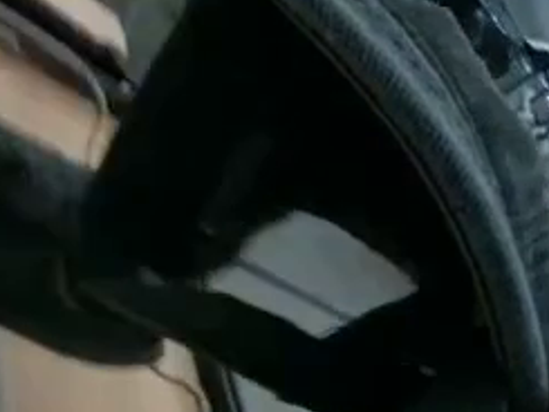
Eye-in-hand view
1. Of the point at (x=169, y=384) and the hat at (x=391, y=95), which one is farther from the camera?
That would be the point at (x=169, y=384).
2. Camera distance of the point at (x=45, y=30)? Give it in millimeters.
The point at (x=45, y=30) sits about 684 mm away.
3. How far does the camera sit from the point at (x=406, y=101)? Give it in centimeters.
Maybe 8.3 cm.
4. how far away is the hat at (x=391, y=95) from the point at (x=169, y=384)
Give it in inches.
It's about 19.0 in.
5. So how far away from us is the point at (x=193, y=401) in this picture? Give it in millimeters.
It's roughly 548 mm from the lens.
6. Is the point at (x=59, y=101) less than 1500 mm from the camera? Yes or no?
Yes.
